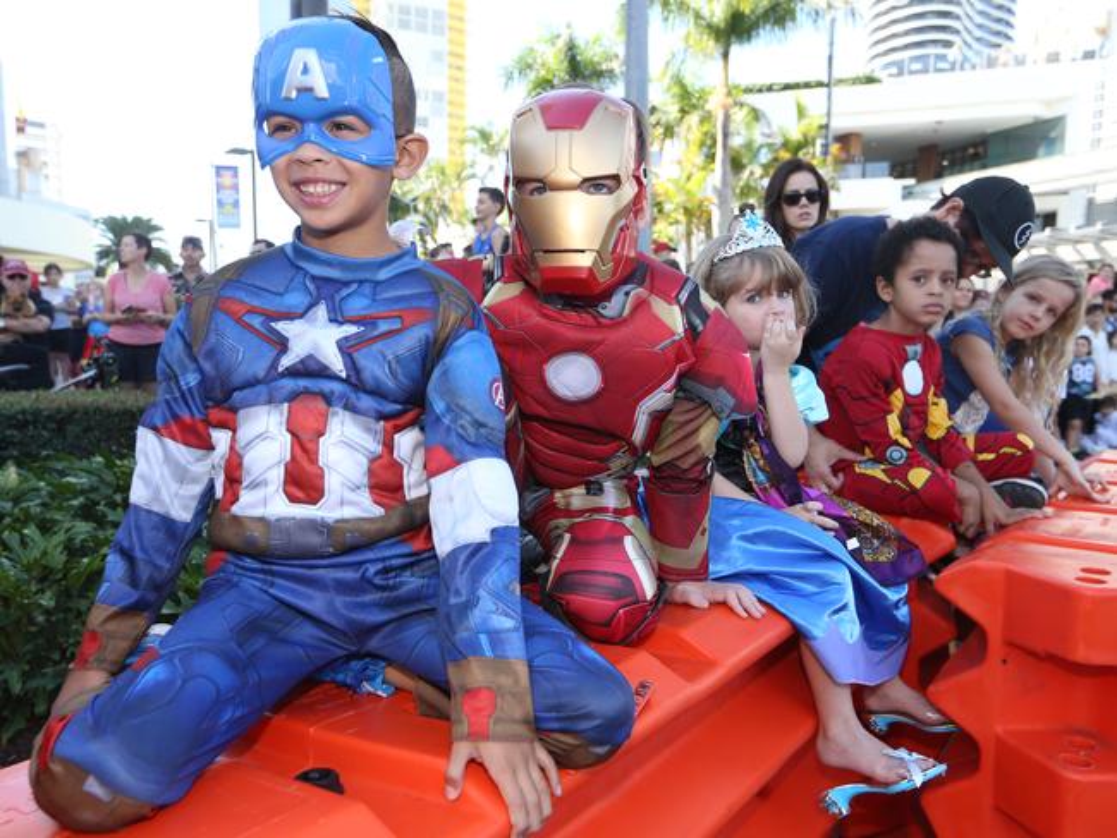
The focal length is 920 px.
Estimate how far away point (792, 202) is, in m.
3.615
